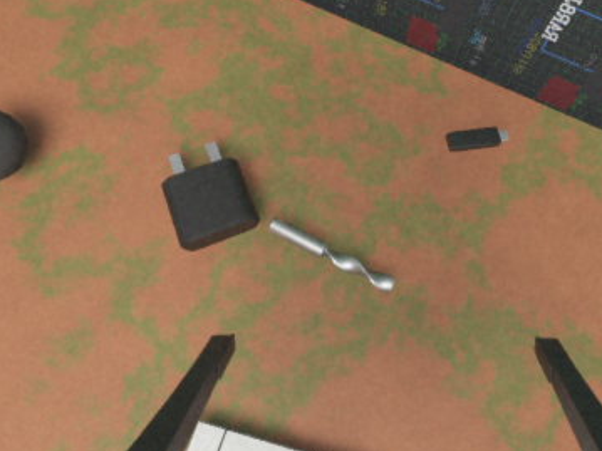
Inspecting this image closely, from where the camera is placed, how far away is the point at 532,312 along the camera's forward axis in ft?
0.89

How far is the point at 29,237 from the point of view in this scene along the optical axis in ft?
1.00

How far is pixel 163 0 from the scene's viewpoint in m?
0.35

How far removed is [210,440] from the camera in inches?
10.12

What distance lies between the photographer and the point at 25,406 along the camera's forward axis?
0.911 ft

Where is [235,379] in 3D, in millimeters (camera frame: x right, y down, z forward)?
(-31, 81, 274)

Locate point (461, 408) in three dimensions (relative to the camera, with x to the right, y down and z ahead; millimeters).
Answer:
(91, 101, 260)

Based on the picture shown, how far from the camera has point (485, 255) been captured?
0.932 feet

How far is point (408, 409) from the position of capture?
262mm

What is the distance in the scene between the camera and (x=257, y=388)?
0.891 ft

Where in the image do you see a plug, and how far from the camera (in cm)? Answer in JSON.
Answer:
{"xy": [475, 139], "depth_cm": 30.1}
